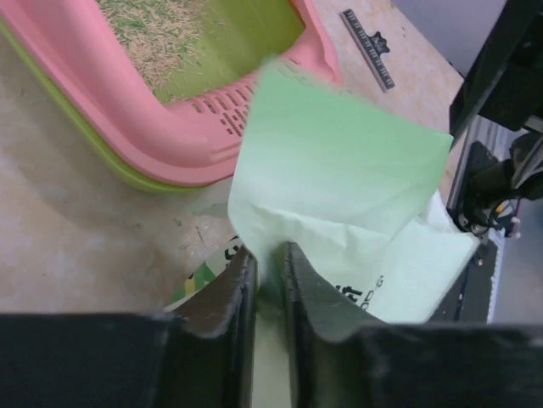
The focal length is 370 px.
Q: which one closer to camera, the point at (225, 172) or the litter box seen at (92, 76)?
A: The litter box seen at (92, 76) is the nearer one.
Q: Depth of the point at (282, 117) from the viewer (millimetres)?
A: Around 137 millimetres.
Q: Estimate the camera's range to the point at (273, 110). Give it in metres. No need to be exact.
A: Maybe 0.14 metres.
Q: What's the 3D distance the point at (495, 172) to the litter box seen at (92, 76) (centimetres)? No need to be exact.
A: Looks like 57 centimetres.
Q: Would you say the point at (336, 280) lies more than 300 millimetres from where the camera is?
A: no
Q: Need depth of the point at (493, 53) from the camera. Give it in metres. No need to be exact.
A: Approximately 0.28 metres.
